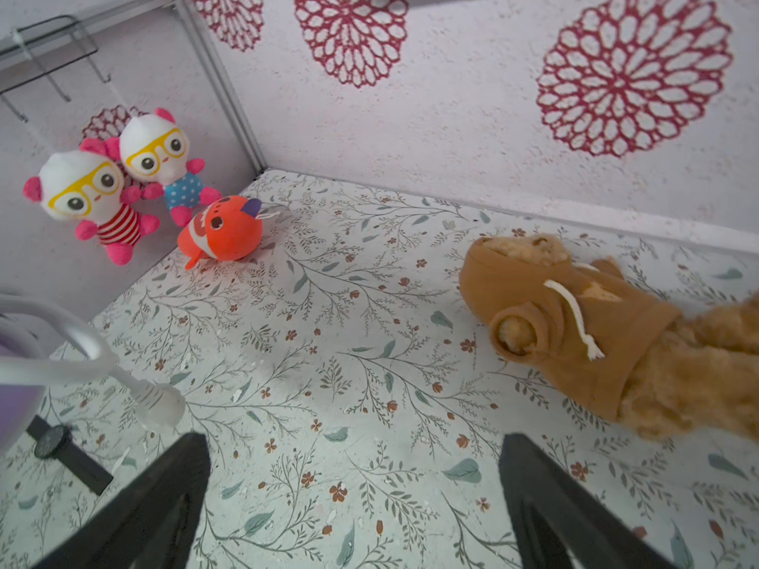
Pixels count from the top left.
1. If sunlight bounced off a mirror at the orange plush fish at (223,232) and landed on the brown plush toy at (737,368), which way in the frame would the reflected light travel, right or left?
right
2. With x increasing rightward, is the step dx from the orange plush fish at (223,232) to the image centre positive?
yes
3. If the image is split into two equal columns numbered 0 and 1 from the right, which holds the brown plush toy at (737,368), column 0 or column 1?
column 0
